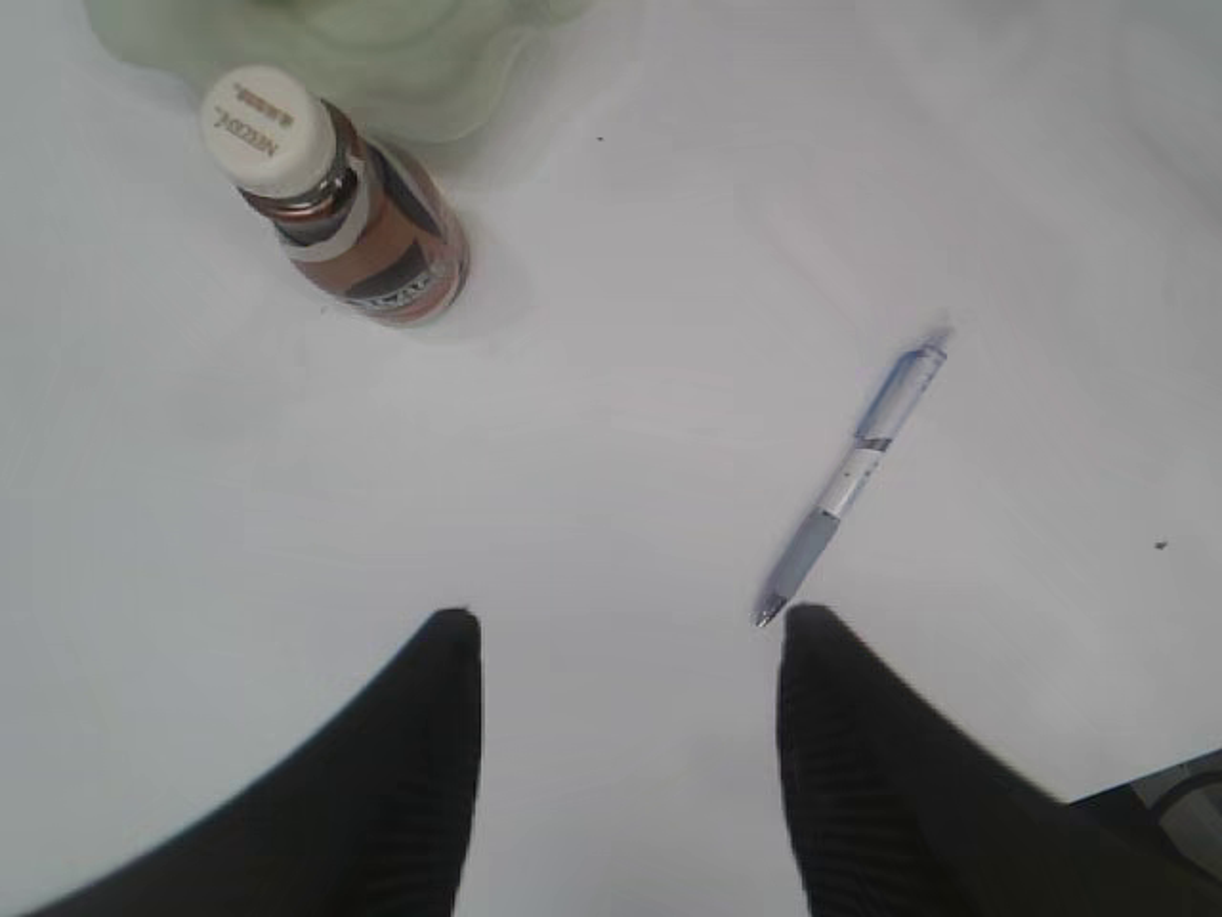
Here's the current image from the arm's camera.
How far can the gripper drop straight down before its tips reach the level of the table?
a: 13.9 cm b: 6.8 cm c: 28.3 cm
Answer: c
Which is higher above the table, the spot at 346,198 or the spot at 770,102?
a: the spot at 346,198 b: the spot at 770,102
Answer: a
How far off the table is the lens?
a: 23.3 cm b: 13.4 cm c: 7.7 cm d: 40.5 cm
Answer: d
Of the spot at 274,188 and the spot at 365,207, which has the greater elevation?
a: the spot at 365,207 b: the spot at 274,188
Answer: b
